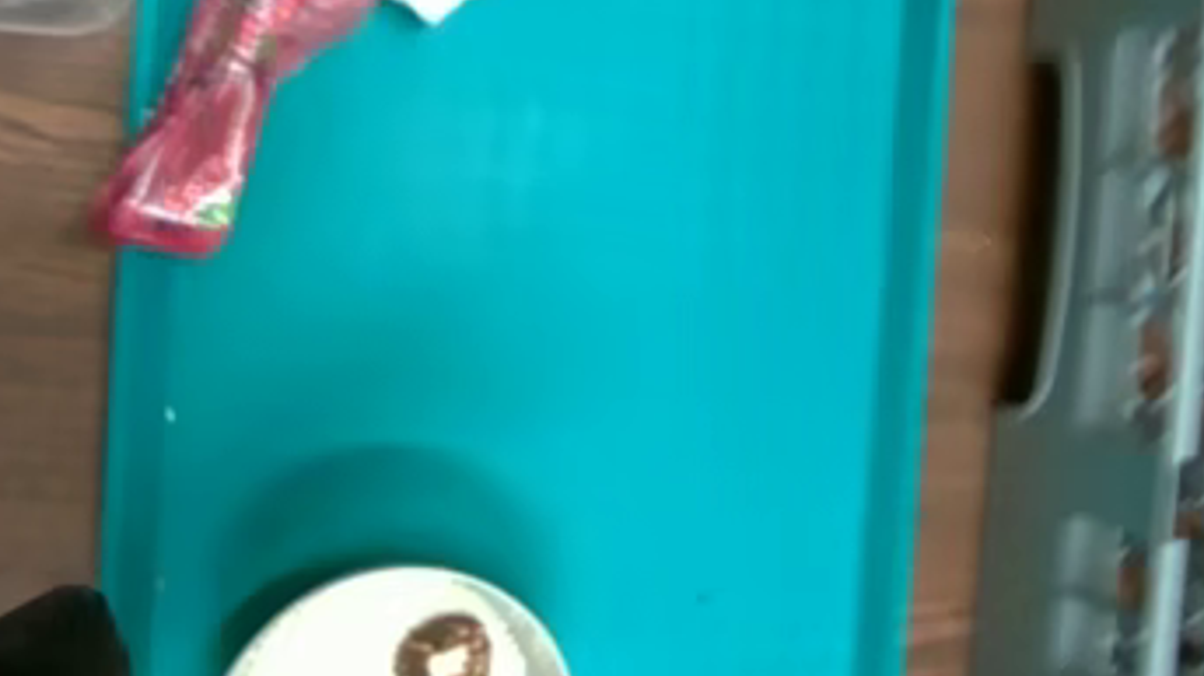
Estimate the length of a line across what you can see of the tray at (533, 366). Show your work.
True size ~ 30.5 cm
Opposite edges: (120, 276), (927, 335)
Apparent size = sqrt((927 - 120)**2 + (335 - 276)**2) = 809 px
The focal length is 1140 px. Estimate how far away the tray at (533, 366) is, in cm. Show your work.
Distance from the camera = focal length * true size / apparent size = 1140 * 30.5 / 809 = 43.0 cm
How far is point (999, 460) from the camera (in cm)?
49.3
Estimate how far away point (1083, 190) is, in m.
0.459
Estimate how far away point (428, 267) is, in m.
0.419
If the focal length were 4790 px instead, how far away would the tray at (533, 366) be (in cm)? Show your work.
Distance from the camera = focal length * true size / apparent size = 4790 * 30.5 / 809 = 180.6 cm
